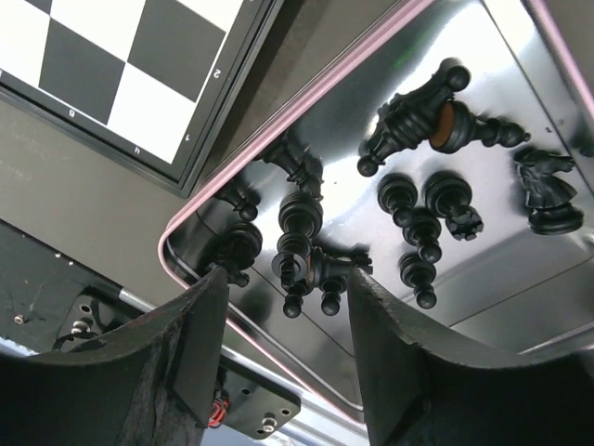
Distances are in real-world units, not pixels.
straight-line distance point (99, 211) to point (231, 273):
10.6 centimetres
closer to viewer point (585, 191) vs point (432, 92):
point (432, 92)
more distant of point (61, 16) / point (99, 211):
point (99, 211)
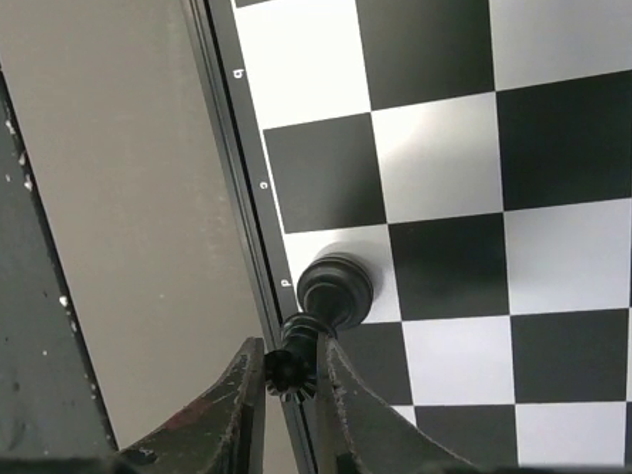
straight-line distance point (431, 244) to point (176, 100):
10.3 centimetres
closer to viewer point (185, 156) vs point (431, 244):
point (431, 244)
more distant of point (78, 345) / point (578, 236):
point (78, 345)
